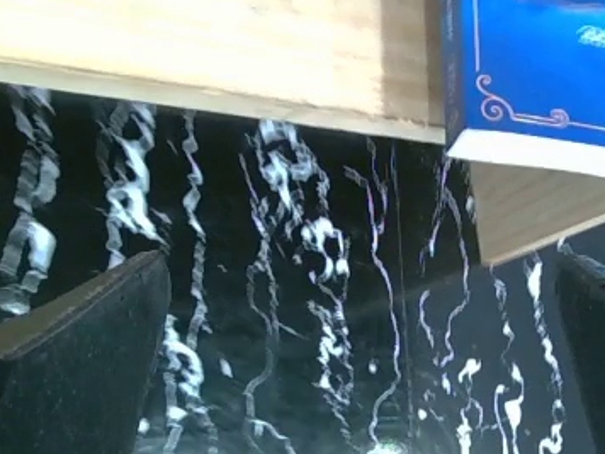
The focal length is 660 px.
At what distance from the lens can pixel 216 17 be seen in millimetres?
246

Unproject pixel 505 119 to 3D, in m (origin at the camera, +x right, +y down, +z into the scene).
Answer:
(0.070, -0.037, 0.220)

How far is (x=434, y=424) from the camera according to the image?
1.534ft

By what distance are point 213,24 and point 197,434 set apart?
0.855 feet

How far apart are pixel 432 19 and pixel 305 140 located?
218mm

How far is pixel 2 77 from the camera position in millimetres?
221

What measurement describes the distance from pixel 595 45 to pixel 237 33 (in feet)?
0.444

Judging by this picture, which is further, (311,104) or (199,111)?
(199,111)

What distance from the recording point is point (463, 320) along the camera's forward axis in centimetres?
50.0

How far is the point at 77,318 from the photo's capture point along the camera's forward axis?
0.358 feet

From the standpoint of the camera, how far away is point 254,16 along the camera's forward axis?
0.828 ft

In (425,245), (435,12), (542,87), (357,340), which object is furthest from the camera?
(425,245)

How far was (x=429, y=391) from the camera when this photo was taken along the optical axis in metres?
0.473

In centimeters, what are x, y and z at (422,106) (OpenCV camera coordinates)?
(5.0, -5.0, 27.0)

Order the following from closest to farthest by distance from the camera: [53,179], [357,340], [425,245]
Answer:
1. [53,179]
2. [357,340]
3. [425,245]

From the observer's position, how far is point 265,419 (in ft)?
1.404

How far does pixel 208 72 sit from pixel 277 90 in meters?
0.026

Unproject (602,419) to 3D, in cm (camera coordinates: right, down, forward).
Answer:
(5.6, 3.6, 12.0)

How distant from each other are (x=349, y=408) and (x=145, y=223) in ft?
0.593

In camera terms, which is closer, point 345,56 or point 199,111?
point 345,56

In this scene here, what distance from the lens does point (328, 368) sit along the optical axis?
452mm

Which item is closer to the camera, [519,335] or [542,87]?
[542,87]

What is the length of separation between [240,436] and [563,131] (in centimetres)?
28.5
